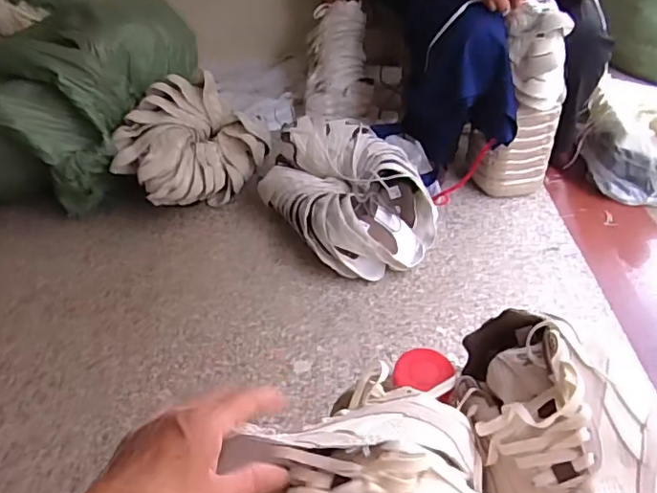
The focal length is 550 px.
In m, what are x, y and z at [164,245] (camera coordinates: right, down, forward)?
(-0.393, -0.002, 1.328)

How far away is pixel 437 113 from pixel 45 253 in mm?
994

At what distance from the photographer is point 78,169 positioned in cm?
130.6

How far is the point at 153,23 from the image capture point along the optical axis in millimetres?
1378

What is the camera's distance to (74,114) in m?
1.273

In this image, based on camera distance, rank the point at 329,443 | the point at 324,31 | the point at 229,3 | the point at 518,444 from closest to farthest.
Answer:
1. the point at 329,443
2. the point at 518,444
3. the point at 324,31
4. the point at 229,3

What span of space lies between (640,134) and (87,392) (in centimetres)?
133.7

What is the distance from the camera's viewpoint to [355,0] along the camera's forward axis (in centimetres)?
166.6

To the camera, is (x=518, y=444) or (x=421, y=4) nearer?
(x=518, y=444)

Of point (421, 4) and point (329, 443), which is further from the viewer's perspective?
point (421, 4)

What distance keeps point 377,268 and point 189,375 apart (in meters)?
0.443

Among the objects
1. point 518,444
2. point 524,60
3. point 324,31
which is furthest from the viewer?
point 324,31

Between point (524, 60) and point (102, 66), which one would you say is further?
point (102, 66)

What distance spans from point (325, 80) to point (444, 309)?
2.965 feet

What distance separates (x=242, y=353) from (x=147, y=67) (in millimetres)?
810

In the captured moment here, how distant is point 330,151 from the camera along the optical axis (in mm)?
1275

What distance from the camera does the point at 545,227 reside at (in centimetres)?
130.8

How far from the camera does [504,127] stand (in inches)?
48.97

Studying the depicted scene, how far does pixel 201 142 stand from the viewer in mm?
1389

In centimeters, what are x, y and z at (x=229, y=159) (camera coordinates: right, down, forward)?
(-25.2, -22.1, 140.0)

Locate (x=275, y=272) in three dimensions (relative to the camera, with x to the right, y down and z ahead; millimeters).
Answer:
(-118, 58, 1237)

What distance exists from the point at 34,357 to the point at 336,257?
618mm

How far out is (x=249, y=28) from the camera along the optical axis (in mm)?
2088
